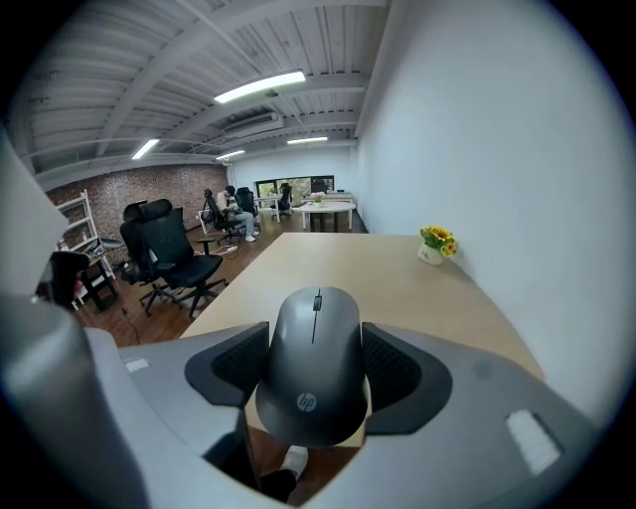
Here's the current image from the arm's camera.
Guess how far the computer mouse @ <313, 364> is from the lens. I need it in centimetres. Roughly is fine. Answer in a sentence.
From the viewpoint of this photo, the computer mouse @ <313, 364> is 7 cm away.
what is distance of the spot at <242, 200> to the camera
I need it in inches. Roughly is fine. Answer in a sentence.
Looking through the camera, the spot at <242, 200> is about 143 in away.
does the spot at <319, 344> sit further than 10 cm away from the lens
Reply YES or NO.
NO
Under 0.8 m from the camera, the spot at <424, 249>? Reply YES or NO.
YES
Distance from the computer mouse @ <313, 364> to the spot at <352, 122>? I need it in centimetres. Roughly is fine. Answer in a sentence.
Taking depth into account, the spot at <352, 122> and the computer mouse @ <313, 364> are 486 cm apart.
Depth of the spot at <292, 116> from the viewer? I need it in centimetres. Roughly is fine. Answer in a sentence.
The camera sees the spot at <292, 116> at a depth of 331 cm.
